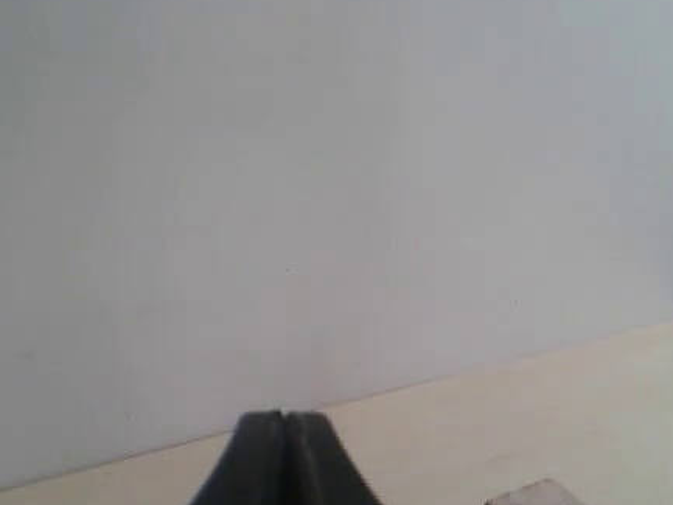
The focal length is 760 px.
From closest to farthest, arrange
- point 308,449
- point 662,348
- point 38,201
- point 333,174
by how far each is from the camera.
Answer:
point 308,449 → point 38,201 → point 333,174 → point 662,348

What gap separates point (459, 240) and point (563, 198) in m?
0.138

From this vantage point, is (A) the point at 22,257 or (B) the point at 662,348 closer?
(A) the point at 22,257

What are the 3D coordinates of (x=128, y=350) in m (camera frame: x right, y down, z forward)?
(-0.177, 0.083, 0.638)

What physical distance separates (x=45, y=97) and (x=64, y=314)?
0.173 metres

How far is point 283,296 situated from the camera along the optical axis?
701 mm

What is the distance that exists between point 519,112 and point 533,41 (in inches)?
2.63

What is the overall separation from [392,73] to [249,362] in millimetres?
291

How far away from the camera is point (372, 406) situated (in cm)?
81.1

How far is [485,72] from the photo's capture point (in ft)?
2.359

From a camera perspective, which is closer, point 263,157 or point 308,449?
point 308,449

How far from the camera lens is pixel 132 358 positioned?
64.3cm

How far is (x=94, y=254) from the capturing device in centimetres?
58.9

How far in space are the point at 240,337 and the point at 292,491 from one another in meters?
0.608

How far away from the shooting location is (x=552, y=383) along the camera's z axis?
88.9 centimetres

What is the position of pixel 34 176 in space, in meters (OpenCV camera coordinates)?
(-0.218, -0.055, 0.543)

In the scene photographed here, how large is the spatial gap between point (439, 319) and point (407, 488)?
0.197m

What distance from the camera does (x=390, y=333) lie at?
79.3 cm

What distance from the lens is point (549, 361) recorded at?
0.935 m

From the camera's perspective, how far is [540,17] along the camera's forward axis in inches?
28.58

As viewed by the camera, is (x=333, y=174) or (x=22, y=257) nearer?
(x=22, y=257)

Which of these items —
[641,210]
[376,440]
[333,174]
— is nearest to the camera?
[333,174]

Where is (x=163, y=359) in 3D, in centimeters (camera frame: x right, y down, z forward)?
(-15.1, 9.4, 66.0)
